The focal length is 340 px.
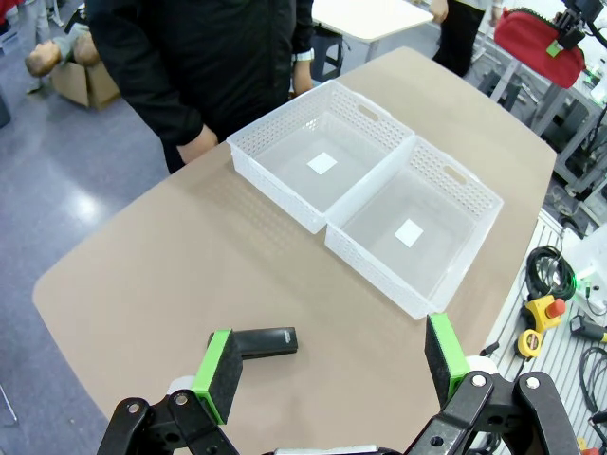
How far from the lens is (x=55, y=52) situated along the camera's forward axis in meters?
1.58

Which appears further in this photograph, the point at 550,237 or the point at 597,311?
the point at 550,237

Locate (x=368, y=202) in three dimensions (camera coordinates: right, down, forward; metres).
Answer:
(0.115, -0.055, 0.612)

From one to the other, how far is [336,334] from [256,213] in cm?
23.3

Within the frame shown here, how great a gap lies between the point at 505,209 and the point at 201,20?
27.95 inches

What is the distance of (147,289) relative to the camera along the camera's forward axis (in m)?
0.47

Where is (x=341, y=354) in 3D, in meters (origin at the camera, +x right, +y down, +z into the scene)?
(0.053, 0.172, 0.465)

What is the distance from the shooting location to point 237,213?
0.56 metres

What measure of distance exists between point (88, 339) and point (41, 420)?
122.7cm

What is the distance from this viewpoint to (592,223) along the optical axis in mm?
1998

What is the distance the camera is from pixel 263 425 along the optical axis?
0.40m

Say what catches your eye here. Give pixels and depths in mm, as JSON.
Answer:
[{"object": "stapler", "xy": [265, 341], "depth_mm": 420}]

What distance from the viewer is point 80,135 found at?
70.53 inches

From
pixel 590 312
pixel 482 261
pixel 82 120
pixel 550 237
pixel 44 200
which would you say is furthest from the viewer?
pixel 82 120

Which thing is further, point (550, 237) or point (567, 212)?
point (567, 212)

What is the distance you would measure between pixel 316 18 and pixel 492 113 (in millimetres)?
646

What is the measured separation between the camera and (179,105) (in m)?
0.56

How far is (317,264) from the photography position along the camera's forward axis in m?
0.53
